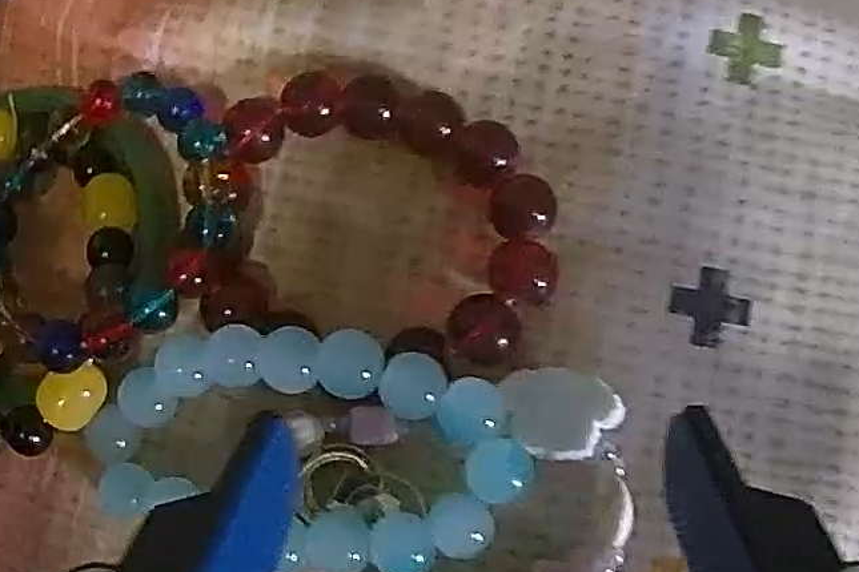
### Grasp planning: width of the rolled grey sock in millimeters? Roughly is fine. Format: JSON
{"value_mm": null}

### Point to a white cloud charm. Format: JSON
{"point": [564, 410]}

